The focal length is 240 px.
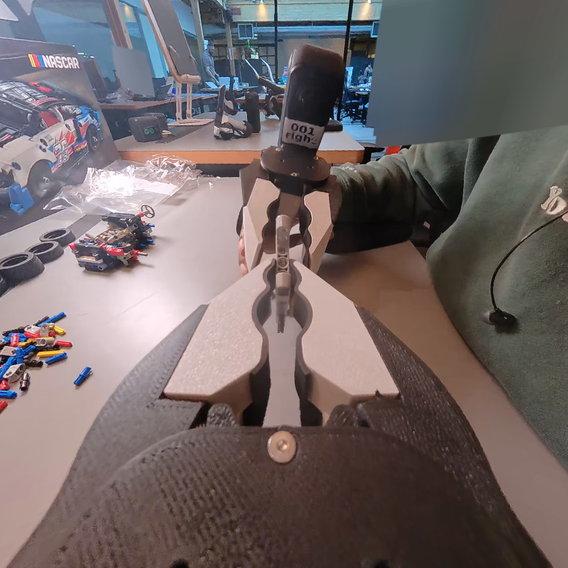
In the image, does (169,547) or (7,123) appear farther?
(7,123)

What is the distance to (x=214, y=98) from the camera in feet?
15.61

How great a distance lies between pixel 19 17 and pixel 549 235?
0.83 metres

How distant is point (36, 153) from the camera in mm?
447

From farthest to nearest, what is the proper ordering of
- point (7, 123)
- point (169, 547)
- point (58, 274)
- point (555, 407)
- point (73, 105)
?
point (73, 105), point (7, 123), point (58, 274), point (555, 407), point (169, 547)

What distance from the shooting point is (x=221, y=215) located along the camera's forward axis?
478 millimetres

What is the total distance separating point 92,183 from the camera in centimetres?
47.1

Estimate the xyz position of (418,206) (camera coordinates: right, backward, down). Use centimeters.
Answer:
(21.9, -38.7, -12.6)

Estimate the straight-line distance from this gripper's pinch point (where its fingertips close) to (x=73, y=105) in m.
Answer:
0.65

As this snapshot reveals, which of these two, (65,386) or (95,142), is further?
(95,142)

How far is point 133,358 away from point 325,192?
248 mm

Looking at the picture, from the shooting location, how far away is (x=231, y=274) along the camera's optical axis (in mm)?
332

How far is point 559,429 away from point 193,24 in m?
7.58

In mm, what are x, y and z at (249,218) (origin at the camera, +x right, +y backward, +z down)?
(-29, -200, -55)

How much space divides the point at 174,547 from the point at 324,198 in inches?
9.19

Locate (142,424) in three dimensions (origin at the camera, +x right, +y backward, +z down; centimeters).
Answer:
(-3.4, -5.7, 3.4)

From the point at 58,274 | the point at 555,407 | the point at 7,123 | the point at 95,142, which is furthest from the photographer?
the point at 95,142

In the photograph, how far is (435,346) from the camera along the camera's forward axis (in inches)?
9.42

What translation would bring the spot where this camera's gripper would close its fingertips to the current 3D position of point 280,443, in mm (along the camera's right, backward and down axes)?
(-1, 100, 49)

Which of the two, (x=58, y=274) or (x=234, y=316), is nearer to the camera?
(x=234, y=316)

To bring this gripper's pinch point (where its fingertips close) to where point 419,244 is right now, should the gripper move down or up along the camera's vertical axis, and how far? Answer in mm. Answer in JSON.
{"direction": "up", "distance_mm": 52}

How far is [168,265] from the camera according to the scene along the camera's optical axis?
0.35 metres

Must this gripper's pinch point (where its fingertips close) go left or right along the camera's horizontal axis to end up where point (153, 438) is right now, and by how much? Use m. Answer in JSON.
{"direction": "left", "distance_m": 0.030}

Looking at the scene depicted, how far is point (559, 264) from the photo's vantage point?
0.557 ft

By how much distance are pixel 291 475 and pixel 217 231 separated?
1.389 feet

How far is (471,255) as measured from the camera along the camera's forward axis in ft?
0.82

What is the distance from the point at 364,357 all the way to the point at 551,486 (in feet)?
0.66
